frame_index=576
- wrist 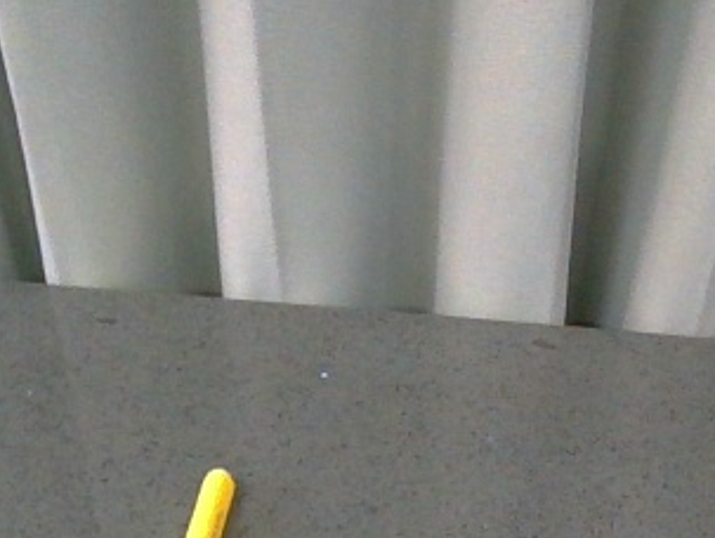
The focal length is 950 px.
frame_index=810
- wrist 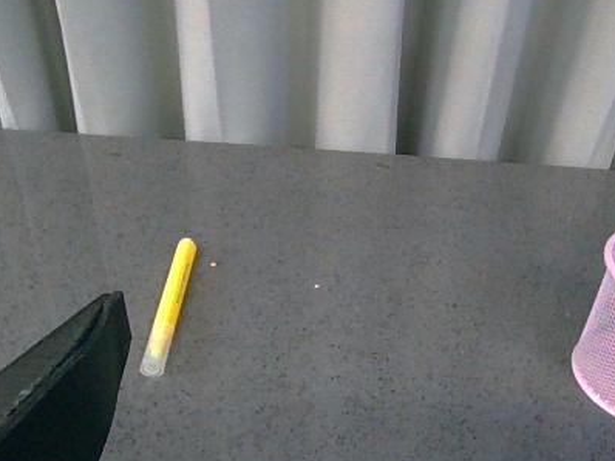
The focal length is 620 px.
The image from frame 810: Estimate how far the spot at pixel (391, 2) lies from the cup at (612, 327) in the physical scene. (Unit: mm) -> roughly 349 mm
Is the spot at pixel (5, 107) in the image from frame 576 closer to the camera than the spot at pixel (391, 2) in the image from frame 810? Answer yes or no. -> no
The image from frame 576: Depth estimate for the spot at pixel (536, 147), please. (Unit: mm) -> roughly 563 mm
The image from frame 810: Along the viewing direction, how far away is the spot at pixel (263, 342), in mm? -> roughly 439 mm
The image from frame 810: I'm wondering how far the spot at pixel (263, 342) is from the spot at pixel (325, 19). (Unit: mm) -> roughly 336 mm
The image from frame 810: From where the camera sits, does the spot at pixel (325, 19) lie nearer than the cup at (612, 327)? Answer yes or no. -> no
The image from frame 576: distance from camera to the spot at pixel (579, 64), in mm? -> roughly 538 mm
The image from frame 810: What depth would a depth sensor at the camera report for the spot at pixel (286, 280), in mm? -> roughly 495 mm
